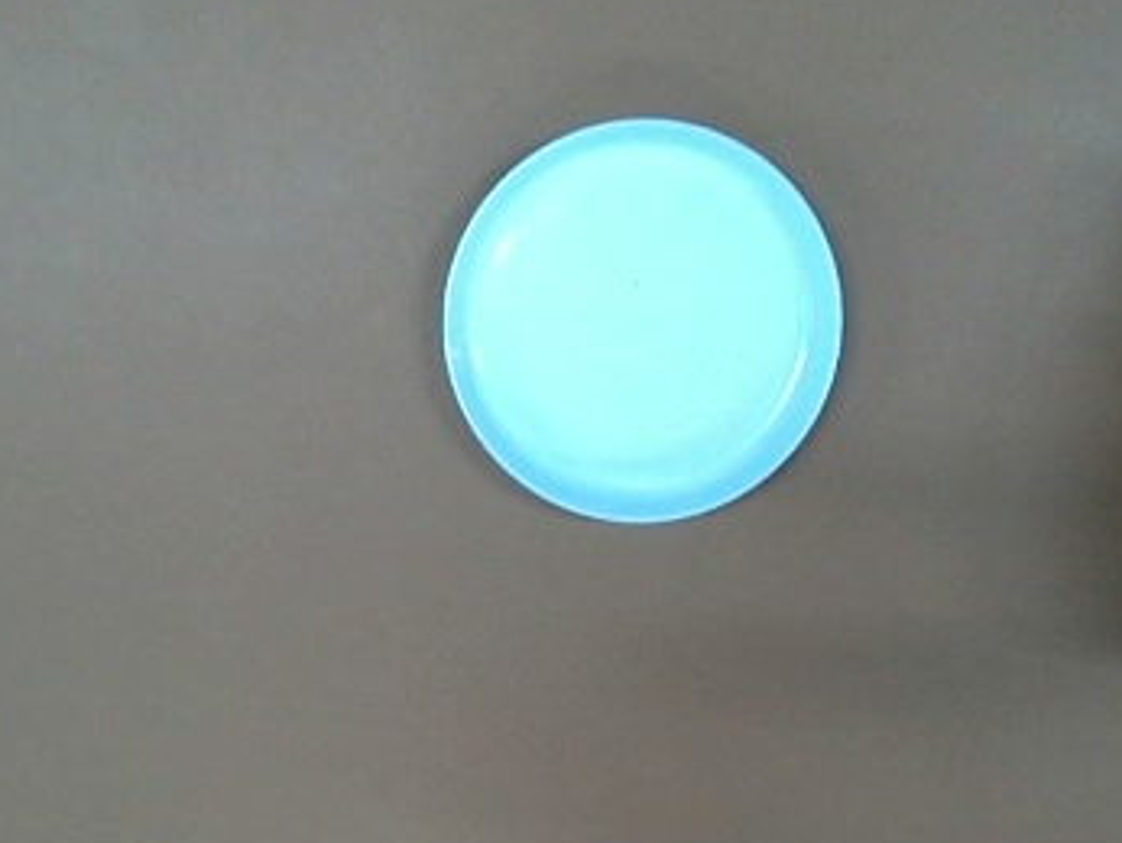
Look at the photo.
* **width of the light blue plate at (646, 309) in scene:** 185 mm.
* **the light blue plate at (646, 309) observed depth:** 599 mm.
